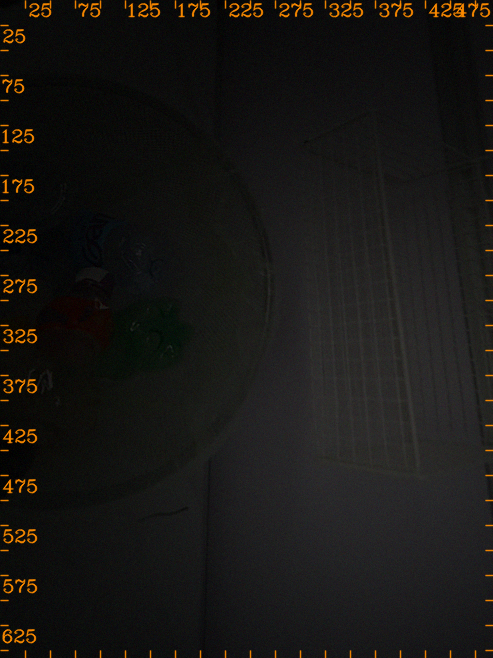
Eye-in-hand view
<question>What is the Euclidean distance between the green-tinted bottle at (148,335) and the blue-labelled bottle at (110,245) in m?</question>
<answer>0.088</answer>
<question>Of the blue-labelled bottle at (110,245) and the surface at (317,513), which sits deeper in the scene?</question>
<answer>surface at (317,513)</answer>
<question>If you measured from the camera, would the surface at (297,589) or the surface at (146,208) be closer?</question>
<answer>surface at (146,208)</answer>
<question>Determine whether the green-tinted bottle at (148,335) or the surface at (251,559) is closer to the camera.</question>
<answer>green-tinted bottle at (148,335)</answer>
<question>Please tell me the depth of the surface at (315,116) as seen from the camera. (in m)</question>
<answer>0.588</answer>
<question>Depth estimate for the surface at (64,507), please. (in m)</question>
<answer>0.272</answer>
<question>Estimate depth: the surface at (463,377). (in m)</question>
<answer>0.450</answer>
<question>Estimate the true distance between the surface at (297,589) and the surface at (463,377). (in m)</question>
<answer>0.315</answer>
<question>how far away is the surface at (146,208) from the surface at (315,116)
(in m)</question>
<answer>0.314</answer>
